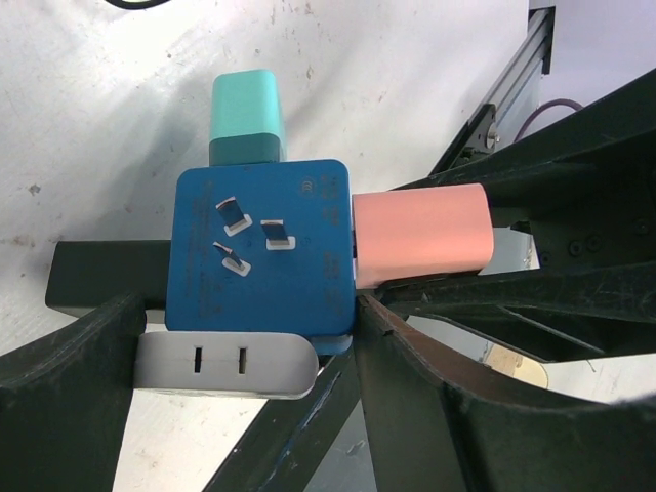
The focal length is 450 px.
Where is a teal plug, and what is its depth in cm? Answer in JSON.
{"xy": [248, 135], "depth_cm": 16.1}
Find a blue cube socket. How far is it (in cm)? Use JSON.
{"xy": [260, 263], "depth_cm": 14.1}
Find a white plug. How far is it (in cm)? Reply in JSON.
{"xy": [248, 364], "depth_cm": 12.4}
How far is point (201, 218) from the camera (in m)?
0.149
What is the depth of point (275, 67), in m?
0.243
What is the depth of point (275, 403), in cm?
33.2
